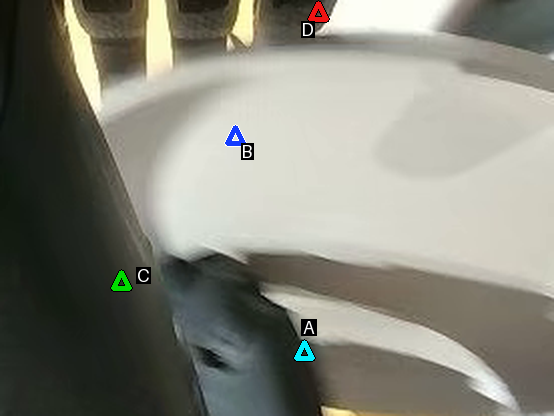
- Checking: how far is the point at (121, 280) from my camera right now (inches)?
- 2.7 inches from the camera.
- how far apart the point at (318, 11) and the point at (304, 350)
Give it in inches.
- About 4.4 inches apart.
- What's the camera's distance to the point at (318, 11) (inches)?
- Around 4.9 inches.
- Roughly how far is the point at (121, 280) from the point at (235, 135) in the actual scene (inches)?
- Approximately 4.0 inches.
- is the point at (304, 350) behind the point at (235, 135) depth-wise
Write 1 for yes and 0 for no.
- 1
